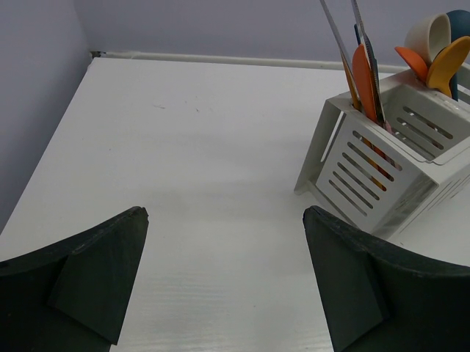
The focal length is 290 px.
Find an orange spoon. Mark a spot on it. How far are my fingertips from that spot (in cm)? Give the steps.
Where the fingertips would meet: pixel (225, 211), depth ≈ 14.9 cm
Orange spoon: pixel (412, 58), depth ≈ 24.4 cm
Ahead = object depth - fingertip depth = 24.4 - 14.9 = 9.5 cm
Right of the fingertips ≈ 15.7 cm
Down from the fingertips ≈ -12.1 cm
Total distance = √(ahead² + right² + down²) = √(9.5² + 15.7² + (-12.1)²) = 22.0 cm
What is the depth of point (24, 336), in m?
0.067
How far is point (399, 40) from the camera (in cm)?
54.8
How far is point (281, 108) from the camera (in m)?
0.441
